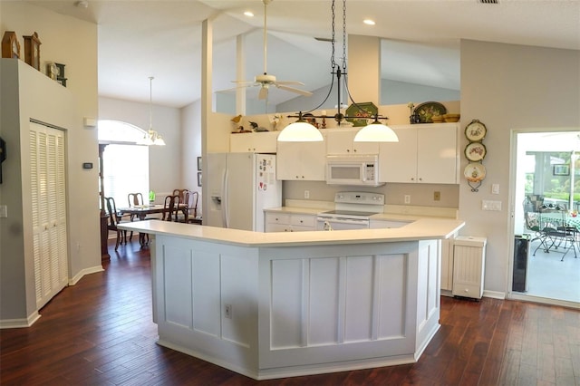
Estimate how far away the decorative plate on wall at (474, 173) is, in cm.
445.3
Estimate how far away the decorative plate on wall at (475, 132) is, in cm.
442.2
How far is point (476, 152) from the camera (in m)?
4.42
